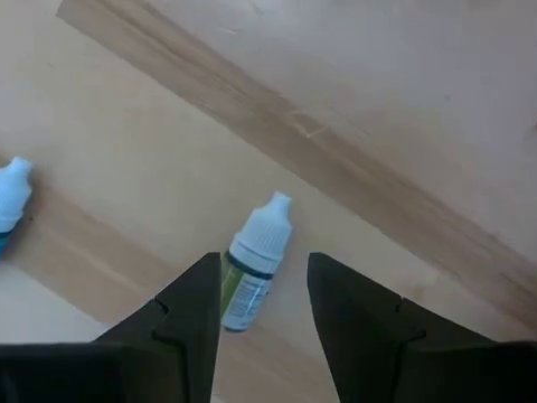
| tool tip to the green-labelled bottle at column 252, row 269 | 0.5 inches |
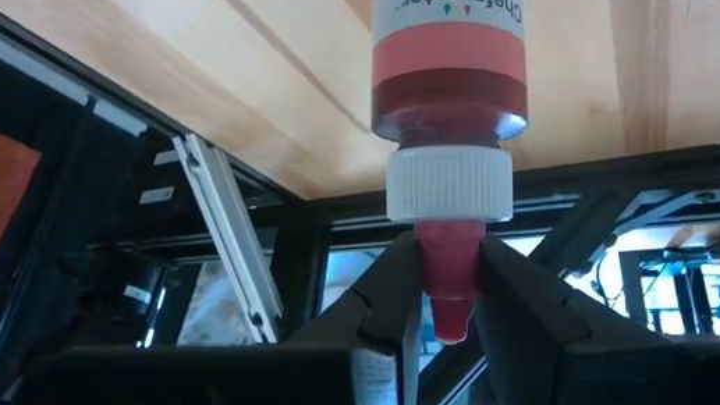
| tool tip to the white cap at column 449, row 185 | 1.0 inches |
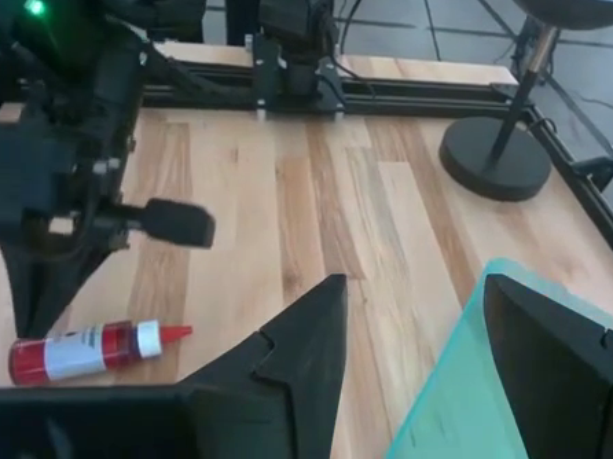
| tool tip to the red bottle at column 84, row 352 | 12.6 inches |
